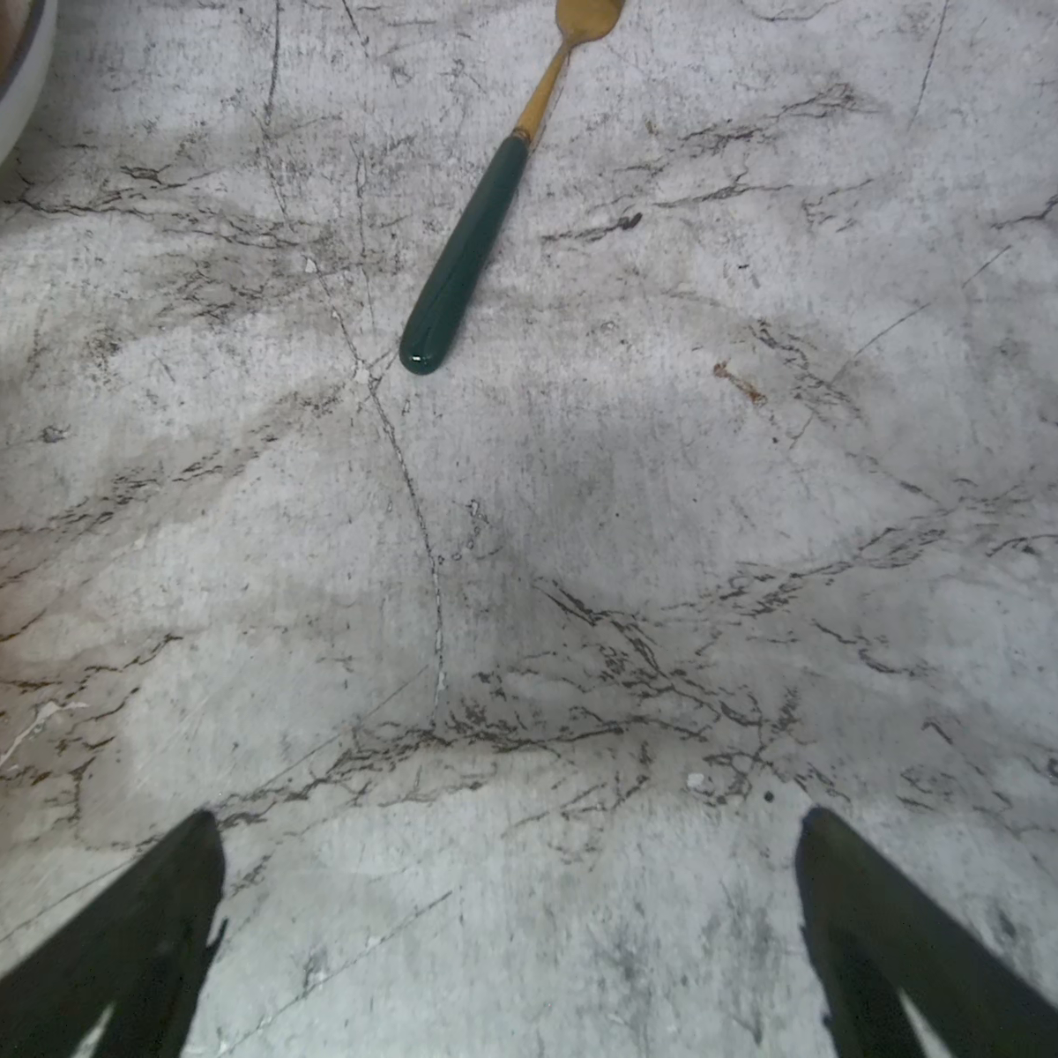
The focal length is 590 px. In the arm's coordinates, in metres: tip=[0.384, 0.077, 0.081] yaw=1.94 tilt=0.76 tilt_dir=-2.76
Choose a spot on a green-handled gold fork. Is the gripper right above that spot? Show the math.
Green-handled gold fork: at (458, 280)
Where the gripper would land: (517, 792)
Offset right in the image ≈ -0.019 m
Offset up in the image ≈ 0.141 m
Image right, in the arm's axes = (cos(yaw), sin(yaw)) = (cos(1.94), sin(1.94)) = (-0.361, 0.933)
Image up, in the arm's axes = (-sin(yaw), cos(yaw)) = (-0.933, -0.361)
Move = offset right · image right + offset up · image up = -0.019 · (-0.361, 0.933) + 0.141 · (-0.933, -0.361) = (-0.125, -0.069) m
Goal = tip + move = (0.384, 0.077) + (-0.125, -0.069) = (0.259, 0.008) m
Distance to move = √((-0.125)² + (-0.069)²) = 0.143 m
Lined up (within 0.02 m)? 0.143 ≥ 0.02, so no
